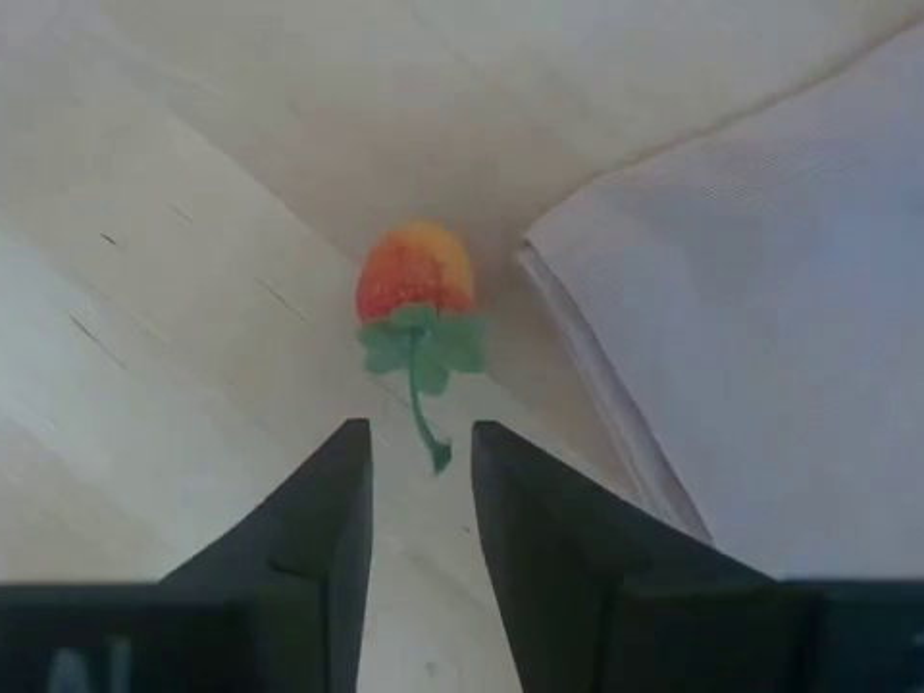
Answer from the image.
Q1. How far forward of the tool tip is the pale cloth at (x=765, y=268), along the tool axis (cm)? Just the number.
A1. 1.4

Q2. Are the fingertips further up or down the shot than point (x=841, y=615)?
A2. up

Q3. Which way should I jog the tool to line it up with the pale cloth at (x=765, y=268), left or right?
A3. right

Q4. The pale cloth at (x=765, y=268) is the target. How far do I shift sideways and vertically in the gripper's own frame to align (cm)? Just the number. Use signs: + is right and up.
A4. (5.9, 3.0)

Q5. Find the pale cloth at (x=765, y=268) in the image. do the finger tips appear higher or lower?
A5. lower

